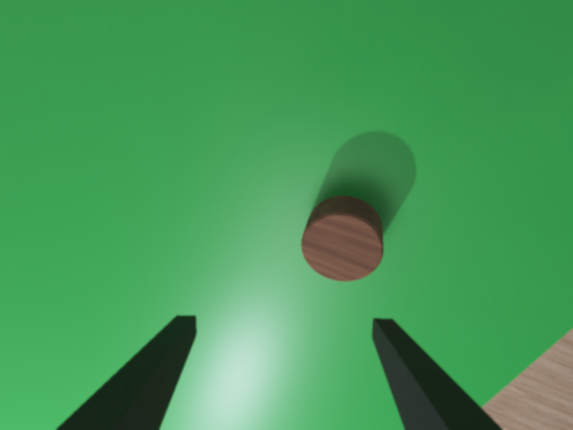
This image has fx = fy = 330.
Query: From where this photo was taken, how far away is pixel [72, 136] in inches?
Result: 9.4 in.
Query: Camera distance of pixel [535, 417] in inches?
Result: 52.3 in.
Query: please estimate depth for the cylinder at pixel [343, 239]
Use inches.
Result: 7.8 in.
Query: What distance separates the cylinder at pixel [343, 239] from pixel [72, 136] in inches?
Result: 8.0 in.
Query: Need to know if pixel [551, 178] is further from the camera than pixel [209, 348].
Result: No.
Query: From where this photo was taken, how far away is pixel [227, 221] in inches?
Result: 9.6 in.
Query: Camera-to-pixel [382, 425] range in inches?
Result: 12.2 in.
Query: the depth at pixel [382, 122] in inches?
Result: 7.4 in.
